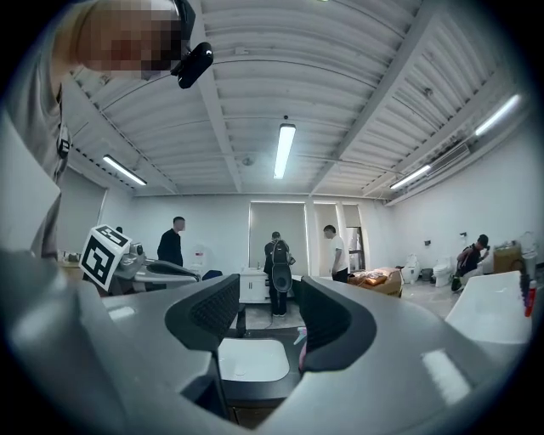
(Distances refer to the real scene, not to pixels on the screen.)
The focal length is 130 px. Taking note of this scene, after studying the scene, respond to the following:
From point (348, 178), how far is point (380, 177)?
0.883 meters

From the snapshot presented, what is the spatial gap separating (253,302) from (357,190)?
3.972 meters

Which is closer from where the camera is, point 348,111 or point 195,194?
point 348,111

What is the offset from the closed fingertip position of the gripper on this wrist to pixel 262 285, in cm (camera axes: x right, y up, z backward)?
(-17.9, -133.5, -221.0)

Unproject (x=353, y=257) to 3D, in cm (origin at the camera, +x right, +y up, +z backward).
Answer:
(244.8, -128.9, -337.5)

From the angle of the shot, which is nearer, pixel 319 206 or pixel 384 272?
pixel 384 272

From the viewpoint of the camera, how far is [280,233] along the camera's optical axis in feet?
10.739

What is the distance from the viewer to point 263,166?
8.127 ft

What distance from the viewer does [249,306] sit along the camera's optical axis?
90.57 inches

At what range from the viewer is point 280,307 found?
6.437 ft

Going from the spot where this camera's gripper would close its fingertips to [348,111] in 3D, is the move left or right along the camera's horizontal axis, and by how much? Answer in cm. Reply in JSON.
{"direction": "right", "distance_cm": 99.0}

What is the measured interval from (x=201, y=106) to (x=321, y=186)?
3.138m

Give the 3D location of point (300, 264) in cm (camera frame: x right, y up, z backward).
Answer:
(73.0, -128.5, -309.2)

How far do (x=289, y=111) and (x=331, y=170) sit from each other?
1.378 meters

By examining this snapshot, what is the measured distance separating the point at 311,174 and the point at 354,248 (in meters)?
2.618

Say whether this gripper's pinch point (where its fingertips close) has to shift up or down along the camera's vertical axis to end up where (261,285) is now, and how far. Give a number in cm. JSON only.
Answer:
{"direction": "down", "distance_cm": 133.4}

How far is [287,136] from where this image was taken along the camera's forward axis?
1381 mm

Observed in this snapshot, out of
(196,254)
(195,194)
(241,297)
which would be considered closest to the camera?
(241,297)

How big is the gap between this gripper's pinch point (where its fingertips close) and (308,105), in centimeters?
183.2

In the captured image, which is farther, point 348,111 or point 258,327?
point 258,327

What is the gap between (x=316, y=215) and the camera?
349.0 centimetres

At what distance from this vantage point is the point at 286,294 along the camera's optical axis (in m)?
2.042

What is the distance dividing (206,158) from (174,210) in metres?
1.989

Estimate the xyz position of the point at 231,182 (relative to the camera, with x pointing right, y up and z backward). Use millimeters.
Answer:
(-993, 793, -3047)

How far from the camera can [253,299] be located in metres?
2.216

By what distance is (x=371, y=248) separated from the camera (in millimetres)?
3180

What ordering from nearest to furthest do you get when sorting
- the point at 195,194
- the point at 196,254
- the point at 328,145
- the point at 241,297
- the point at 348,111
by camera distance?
the point at 348,111
the point at 328,145
the point at 241,297
the point at 196,254
the point at 195,194
